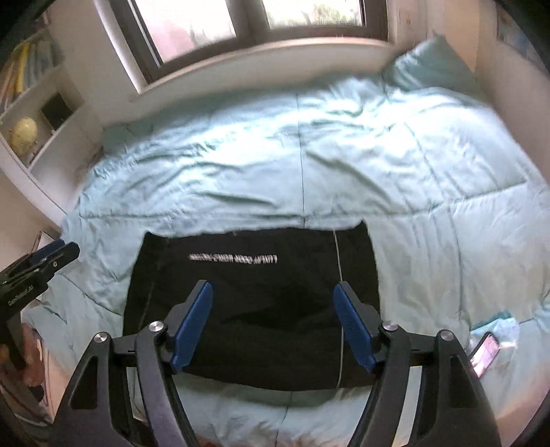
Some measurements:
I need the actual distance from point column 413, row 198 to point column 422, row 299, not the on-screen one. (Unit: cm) ~24 centimeters
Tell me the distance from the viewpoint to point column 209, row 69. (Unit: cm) ~70 centimeters
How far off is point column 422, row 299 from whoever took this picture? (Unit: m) ~0.32 meters
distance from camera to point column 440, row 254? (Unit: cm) ~34 centimeters
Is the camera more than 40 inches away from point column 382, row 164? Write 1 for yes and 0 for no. 0
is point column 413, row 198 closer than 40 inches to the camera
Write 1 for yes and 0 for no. 1
